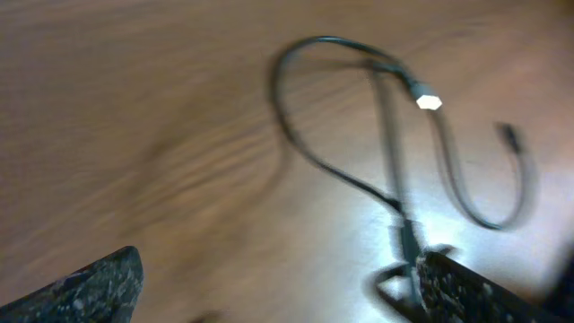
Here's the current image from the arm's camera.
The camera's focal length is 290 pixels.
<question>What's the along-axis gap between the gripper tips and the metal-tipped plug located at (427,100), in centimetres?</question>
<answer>26.7 cm</answer>
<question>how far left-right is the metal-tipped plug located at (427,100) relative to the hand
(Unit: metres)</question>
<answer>Right 0.164 m</answer>
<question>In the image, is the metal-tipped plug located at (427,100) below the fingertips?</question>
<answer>No</answer>
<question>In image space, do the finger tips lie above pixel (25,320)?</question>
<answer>Yes</answer>
